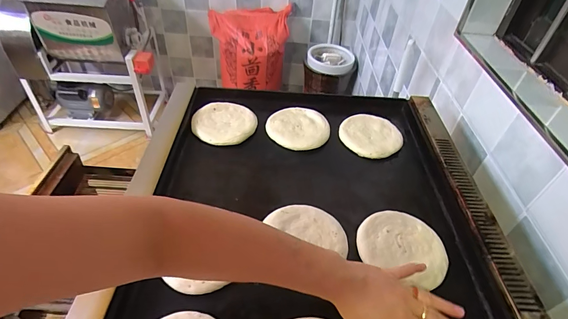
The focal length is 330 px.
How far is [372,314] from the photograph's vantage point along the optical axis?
37.3 centimetres

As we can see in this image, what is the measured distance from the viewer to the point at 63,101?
172.3 cm

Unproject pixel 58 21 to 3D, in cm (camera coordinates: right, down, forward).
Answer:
(-92.6, -56.8, 136.2)

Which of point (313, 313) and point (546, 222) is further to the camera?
point (546, 222)

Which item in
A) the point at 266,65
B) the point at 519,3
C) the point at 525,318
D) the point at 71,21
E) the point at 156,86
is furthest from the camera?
the point at 156,86

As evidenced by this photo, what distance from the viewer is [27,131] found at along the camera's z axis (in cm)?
180.1

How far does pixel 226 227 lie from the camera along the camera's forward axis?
0.333 metres

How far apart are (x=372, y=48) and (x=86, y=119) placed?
5.218 ft

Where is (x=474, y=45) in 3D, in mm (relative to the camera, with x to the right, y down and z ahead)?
(498, -297, 866)

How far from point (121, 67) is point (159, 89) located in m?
0.440

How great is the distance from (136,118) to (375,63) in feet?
4.380

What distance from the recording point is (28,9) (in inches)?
53.26

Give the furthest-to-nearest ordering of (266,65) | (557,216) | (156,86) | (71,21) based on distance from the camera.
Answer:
(156,86) > (266,65) > (71,21) > (557,216)

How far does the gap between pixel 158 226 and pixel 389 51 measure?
1.380 meters

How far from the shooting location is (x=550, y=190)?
534 mm

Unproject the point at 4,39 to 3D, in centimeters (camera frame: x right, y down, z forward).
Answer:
(-122.8, -52.7, 145.8)

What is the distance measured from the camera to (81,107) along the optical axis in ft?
5.792

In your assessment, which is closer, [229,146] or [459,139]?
[229,146]

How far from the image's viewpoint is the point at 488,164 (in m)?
0.692

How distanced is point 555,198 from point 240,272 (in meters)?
0.514

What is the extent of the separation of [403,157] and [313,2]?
1685 millimetres

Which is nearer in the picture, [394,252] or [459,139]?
[394,252]

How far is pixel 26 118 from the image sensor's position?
178.5 cm
